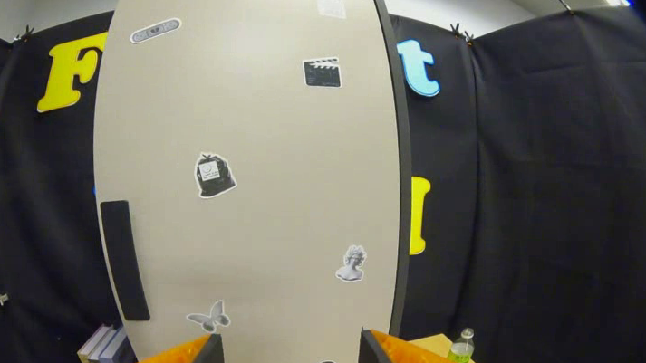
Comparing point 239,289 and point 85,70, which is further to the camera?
point 85,70

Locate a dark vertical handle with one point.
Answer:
(124, 260)

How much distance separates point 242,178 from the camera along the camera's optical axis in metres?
0.27

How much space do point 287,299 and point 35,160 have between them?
868 mm

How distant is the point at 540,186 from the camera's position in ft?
2.54

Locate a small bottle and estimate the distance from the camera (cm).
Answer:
(462, 347), 49.3 cm

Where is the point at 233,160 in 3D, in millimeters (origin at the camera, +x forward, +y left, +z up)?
(263, 81, 23)

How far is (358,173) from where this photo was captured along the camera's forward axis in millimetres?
311

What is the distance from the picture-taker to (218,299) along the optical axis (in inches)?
10.21

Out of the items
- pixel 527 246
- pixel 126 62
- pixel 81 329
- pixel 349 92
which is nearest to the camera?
pixel 126 62

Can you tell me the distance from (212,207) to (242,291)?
4.02 inches

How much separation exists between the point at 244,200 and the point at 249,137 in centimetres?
6.8

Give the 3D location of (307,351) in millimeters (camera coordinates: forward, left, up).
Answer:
(296, 13, -229)

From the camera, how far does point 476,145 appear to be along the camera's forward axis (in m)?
0.99

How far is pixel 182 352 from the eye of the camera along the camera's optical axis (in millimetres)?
105

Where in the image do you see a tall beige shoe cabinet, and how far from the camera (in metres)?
[255,151], 0.271 metres

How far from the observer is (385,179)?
0.32m

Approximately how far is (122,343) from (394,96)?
2.214 feet

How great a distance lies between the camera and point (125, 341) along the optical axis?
41.4cm

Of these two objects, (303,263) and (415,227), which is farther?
(415,227)
